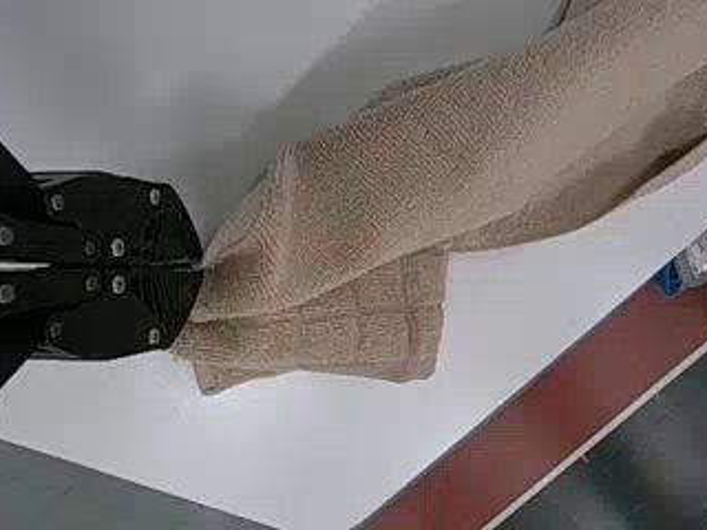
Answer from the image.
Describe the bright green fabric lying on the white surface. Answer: The fabric on the white surface is not bright green; it is tan or beige, with a ribbed texture and a grid pattern on part of it.
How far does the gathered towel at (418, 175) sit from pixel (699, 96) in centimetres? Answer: 21.3
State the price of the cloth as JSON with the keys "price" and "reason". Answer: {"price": null, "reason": "The photo does not show what the cloth cost, so I can't tell."}
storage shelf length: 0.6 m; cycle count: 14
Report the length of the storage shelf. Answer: 0.6 m
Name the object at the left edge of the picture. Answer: It is a black robotic gripper.
